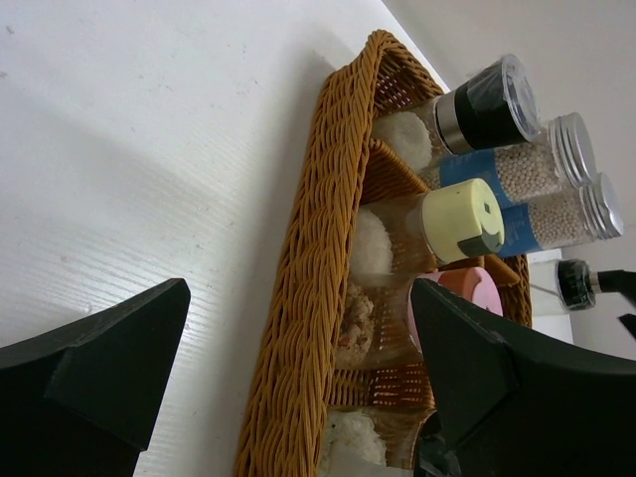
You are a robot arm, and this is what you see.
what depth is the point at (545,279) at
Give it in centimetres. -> 44.3 centimetres
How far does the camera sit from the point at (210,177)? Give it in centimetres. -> 23.9 centimetres
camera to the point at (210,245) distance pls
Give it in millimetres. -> 229 millimetres
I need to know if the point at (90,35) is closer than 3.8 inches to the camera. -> No
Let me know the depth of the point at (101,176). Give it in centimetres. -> 19.4 centimetres
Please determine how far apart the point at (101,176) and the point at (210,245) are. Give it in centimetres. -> 6.8 centimetres
